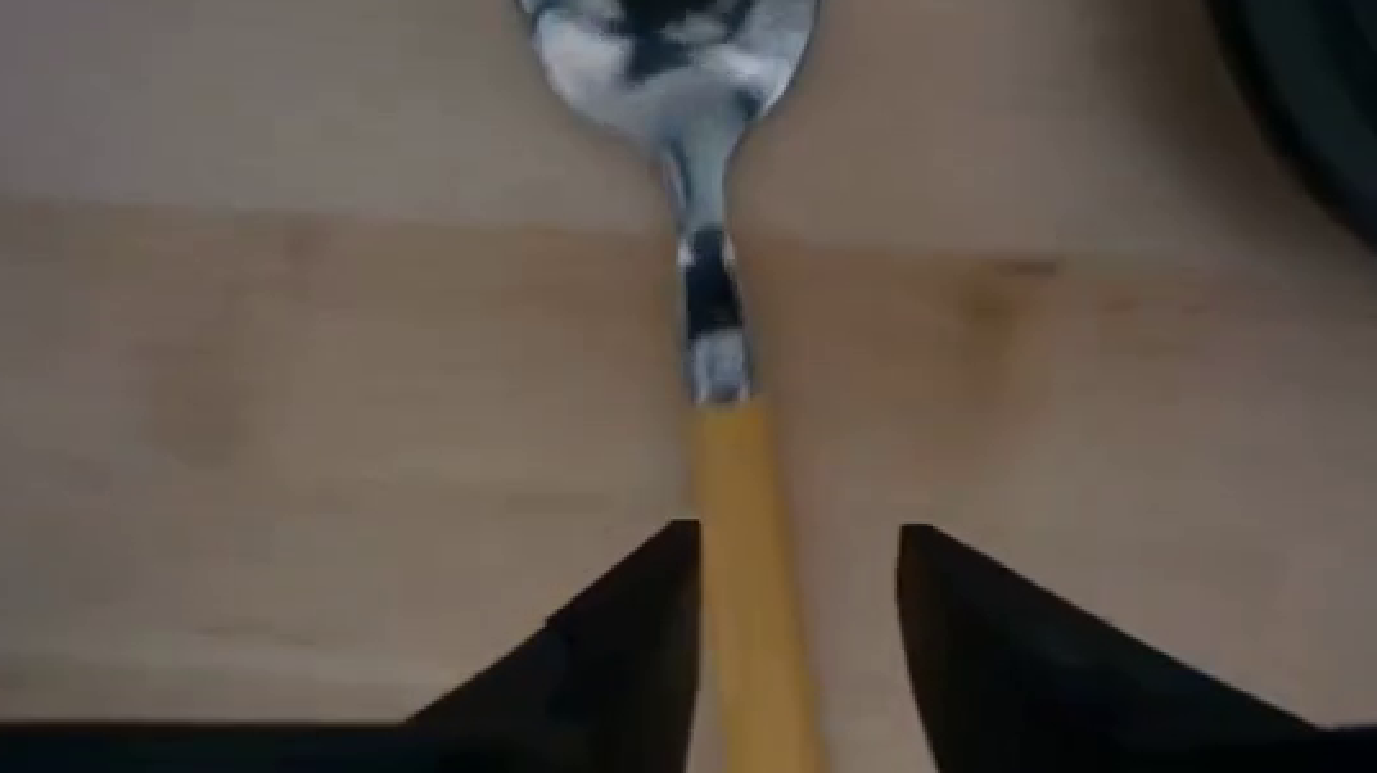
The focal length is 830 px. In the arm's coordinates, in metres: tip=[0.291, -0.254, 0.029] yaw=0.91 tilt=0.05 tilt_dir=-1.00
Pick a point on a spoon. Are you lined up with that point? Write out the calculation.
Spoon: at (733, 337)
Spot straight below the gripper: (797, 448)
Error right in the picture ≈ -0.010 m
Error up in the picture ≈ 0.020 m
Picture right, in the arm's axes = (cos(yaw), sin(yaw)) = (cos(0.91), sin(0.91)) = (0.614, 0.790)
Picture up, in the arm's axes = (-sin(yaw), cos(yaw)) = (-0.790, 0.614)
Move = error right × picture right + error up × picture up = -0.010 × (0.614, 0.790) + 0.020 × (-0.790, 0.614) = (-0.022, 0.004) m
New position = tip + move = (0.291, -0.254) + (-0.022, 0.004) = (0.269, -0.250) m
Distance to move = √((-0.022)² + 0.004²) = 0.022 m
Lined up (within 0.02 m)? 0.022 ≥ 0.02, so no
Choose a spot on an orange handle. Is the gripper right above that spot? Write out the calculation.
Orange handle: at (754, 645)
Spot straight below the gripper: (797, 448)
Error right in the picture ≈ -0.007 m
Error up in the picture ≈ -0.038 m
Picture right, in the arm's axes = (cos(yaw), sin(yaw)) = (cos(0.91), sin(0.91)) = (0.614, 0.790)
Picture up, in the arm's axes = (-sin(yaw), cos(yaw)) = (-0.790, 0.614)
Move = error right × picture right + error up × picture up = -0.007 × (0.614, 0.790) + (-0.038) × (-0.790, 0.614) = (0.026, -0.029) m
New position = tip + move = (0.291, -0.254) + (0.026, -0.029) = (0.317, -0.283) m
Distance to move = √(0.026² + (-0.029)²) = 0.039 m
Lined up (within 0.02 m)? 0.039 ≥ 0.02, so no
